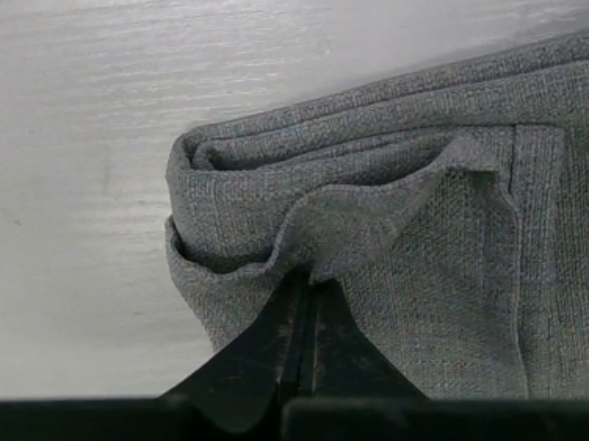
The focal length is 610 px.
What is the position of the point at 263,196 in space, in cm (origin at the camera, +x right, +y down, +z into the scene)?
(-0.6, -0.5, 13.2)

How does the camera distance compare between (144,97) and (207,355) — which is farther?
(207,355)

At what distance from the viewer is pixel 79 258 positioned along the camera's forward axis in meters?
0.157

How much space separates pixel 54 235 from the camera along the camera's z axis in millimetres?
154

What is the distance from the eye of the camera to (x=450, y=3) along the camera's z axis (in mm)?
123

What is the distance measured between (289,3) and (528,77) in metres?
0.051

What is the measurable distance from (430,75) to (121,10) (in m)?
0.066

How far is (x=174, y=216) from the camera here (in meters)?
0.140

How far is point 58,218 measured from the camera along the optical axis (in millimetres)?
152

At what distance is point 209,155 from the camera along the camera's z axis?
0.453 ft

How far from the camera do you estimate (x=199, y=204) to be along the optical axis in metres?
0.135

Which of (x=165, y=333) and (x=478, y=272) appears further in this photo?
(x=165, y=333)

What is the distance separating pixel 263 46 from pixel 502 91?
0.050 m

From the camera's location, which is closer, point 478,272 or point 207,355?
point 478,272

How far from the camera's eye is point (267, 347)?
9.8cm

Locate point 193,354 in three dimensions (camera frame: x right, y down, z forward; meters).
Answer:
(-0.027, 0.036, 0.165)

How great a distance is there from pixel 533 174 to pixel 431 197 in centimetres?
2.2

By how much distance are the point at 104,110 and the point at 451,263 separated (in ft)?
0.281

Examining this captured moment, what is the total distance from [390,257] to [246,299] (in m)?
0.035

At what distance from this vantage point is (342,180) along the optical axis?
13.1 centimetres

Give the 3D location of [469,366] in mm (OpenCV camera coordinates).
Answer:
(43, 36, 149)
